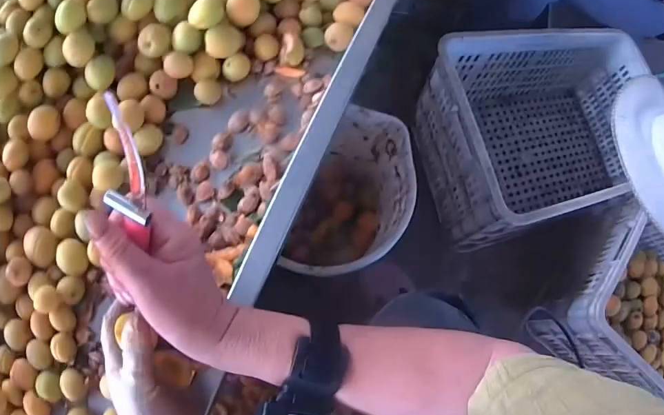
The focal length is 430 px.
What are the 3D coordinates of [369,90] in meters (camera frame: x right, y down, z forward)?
(0.094, -0.296, 1.045)

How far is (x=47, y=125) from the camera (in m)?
0.42

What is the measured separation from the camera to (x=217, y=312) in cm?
26.6

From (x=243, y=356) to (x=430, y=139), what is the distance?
70.7 cm

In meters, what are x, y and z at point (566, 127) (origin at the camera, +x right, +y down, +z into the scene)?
(0.620, -0.204, 0.986)

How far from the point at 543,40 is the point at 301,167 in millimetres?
655

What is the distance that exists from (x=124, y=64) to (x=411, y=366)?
47.2cm

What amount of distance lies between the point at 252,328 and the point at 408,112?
78.0 cm

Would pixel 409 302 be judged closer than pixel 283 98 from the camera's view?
Yes

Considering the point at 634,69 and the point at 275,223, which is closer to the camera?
the point at 275,223

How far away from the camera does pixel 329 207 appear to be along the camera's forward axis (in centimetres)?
80.3

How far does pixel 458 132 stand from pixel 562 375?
1.864 feet

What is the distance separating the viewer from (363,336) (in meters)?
0.29

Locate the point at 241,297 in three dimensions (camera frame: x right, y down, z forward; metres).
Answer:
(-0.083, 0.084, 0.380)

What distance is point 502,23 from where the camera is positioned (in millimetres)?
831

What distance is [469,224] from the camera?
76.2 centimetres

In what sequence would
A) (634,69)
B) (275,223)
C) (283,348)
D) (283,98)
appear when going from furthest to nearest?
(634,69) → (283,98) → (275,223) → (283,348)

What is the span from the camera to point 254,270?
38.8 centimetres

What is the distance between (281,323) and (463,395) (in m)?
0.14

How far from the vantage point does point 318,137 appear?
1.402 feet

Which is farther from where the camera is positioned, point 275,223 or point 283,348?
point 275,223

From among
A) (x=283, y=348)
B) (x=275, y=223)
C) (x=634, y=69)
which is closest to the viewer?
(x=283, y=348)

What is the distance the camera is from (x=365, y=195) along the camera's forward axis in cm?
81.0
